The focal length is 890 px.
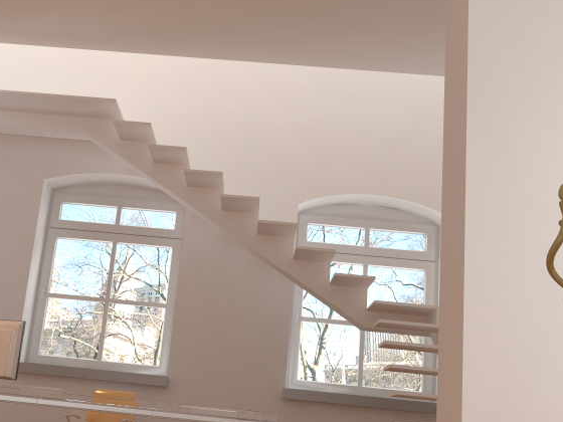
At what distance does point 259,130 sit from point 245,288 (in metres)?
1.45

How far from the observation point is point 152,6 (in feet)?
20.0

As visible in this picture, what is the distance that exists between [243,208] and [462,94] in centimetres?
324

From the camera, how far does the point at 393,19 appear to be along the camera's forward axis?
6.07m

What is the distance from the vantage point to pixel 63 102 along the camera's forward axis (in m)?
7.04

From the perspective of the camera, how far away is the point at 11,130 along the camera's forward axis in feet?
24.3

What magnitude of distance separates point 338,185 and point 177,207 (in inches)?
58.9

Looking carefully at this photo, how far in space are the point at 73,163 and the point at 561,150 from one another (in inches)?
199

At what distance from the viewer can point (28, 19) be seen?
6436 mm

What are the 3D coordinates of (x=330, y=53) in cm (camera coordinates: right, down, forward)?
(36, -118, 668)

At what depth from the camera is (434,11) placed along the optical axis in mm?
5923

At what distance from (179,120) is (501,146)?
4.58 metres

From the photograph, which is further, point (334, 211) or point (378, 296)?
point (378, 296)

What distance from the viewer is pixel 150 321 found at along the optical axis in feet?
31.9

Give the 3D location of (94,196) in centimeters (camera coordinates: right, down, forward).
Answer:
(-175, -13, 824)

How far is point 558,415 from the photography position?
12.1 ft

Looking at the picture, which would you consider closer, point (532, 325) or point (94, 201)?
point (532, 325)

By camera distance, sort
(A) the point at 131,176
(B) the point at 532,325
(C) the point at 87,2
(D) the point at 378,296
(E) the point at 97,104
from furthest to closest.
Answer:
(D) the point at 378,296, (A) the point at 131,176, (E) the point at 97,104, (C) the point at 87,2, (B) the point at 532,325

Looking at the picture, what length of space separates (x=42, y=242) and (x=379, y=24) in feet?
12.4

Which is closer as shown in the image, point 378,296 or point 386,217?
point 386,217

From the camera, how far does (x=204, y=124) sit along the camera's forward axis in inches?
318

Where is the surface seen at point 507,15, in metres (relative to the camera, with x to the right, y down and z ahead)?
(1.02, -0.89, 4.09)

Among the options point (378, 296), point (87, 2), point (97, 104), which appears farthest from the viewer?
point (378, 296)
